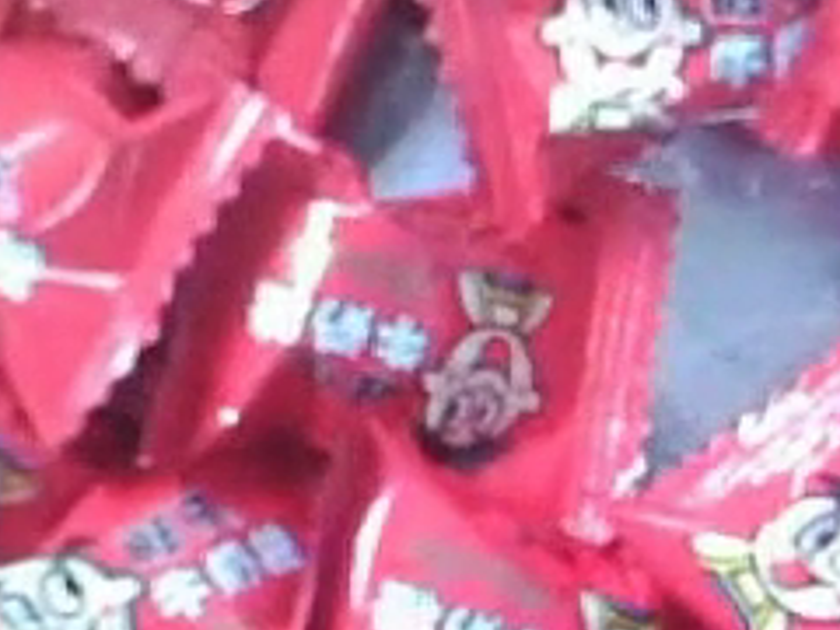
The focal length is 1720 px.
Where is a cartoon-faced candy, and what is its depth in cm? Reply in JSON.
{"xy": [621, 33], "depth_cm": 12.8}
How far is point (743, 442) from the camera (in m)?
0.125
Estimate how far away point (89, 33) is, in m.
0.130
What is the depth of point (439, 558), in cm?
12.5
